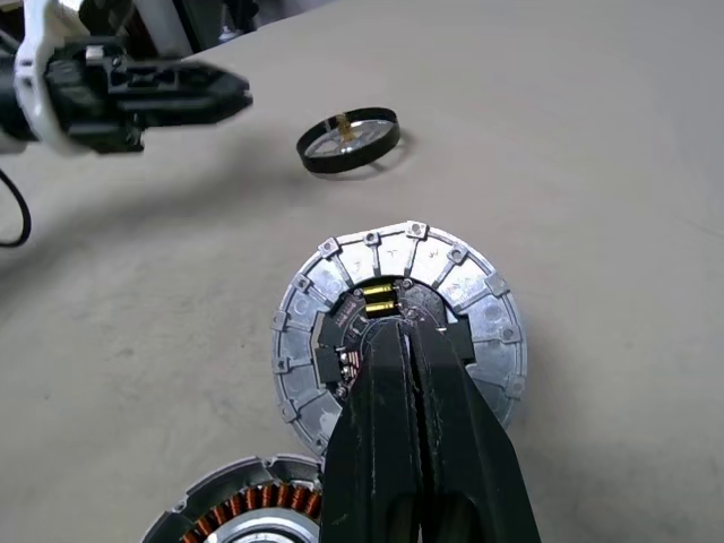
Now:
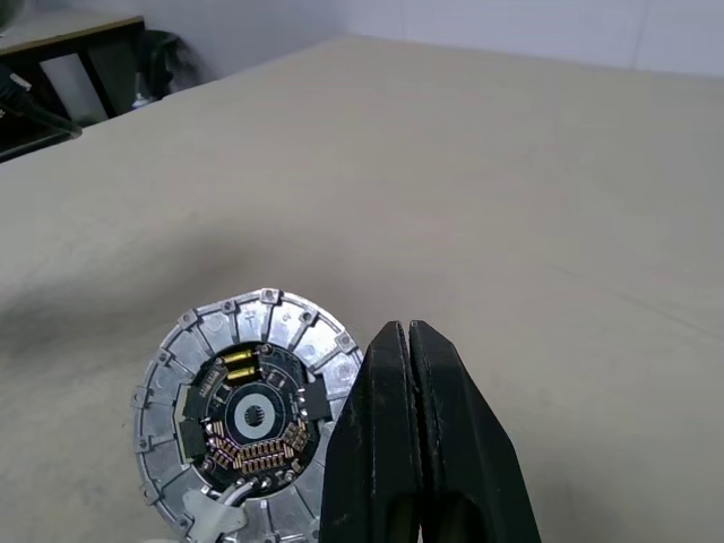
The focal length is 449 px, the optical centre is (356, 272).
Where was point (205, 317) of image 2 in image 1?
[345, 247]
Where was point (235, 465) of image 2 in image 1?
hidden
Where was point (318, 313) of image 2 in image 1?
[468, 252]
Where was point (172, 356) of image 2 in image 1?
[311, 283]
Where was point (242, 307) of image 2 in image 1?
[385, 239]
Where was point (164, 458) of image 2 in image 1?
[301, 381]
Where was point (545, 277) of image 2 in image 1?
[686, 237]
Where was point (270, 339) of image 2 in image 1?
[413, 275]
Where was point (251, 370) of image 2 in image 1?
[390, 304]
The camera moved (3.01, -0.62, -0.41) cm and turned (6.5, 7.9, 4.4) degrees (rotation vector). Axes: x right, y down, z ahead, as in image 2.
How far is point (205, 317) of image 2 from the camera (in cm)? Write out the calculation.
Same point in image 1: (345, 247)
Lens distortion: small
With the camera's turn undone = (345, 247) rotated by (-6.5, -7.9, -4.4) degrees = (282, 301)
Shift in x = 282 - 205 = 77 px
Pixels from centre = 282 - 356 = -74 px
Depth = (focal length * move right - pixels from centre * move ahead) / shift = (449 * 3.01 - (-74) * (-0.41)) / 77 = (1351.49 - 30.34) / 77 = 1321.15 / 77 = 17.2 cm
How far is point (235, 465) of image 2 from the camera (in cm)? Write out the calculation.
Same point in image 1: hidden, so can't triangulate
Depth by eye: about 15.7 cm
